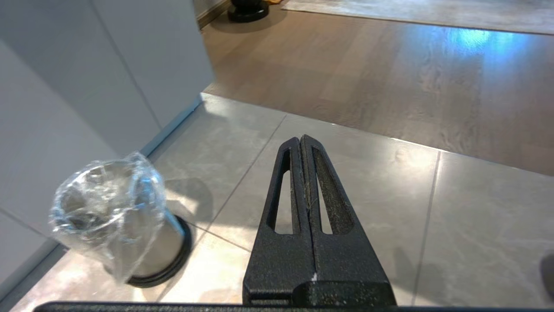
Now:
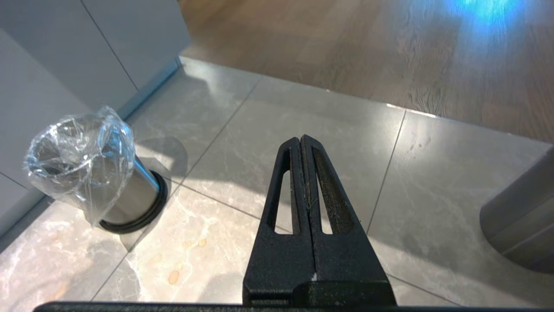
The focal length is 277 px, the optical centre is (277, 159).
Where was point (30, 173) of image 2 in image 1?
[56, 228]
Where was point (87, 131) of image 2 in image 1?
[115, 178]
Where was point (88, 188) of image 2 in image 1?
[118, 245]
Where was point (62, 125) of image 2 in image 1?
[91, 172]
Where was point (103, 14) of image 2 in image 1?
[134, 56]
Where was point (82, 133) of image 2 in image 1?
[110, 181]
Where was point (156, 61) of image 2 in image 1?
[181, 99]
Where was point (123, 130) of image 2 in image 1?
[153, 178]
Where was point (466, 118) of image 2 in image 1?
[505, 159]
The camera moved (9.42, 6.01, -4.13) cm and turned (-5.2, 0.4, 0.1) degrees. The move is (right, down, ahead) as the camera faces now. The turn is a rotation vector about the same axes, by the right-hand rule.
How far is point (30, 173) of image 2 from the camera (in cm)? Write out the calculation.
In image 1: (56, 228)
Lens distortion: small
Corrected for the turn = (56, 228) rotated by (5.2, -0.4, -0.1) degrees = (57, 203)
Shift in y = 203 - 173 = 30 px
Pixels from centre = 203 - 159 = 44 px
Depth = (focal length · move down - pixels from centre · move ahead) / shift = (277 · 6.01 - 44 · (-4.13)) / 30 = (1664.77 - (-181.72)) / 30 = 1846.49 / 30 = 61.5 cm
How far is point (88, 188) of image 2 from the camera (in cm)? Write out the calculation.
In image 1: (118, 245)
Lens distortion: small
Corrected for the turn = (118, 245) rotated by (5.2, -0.4, -0.1) degrees = (119, 219)
Shift in x = 119 - 88 = 31 px
Pixels from centre = 119 - 277 = -158 px
Depth = (focal length · move right - pixels from centre · move ahead) / shift = (277 · 9.42 - (-158) · (-4.13)) / 31 = (2609.34 - 652.54) / 31 = 1956.8 / 31 = 63.1 cm
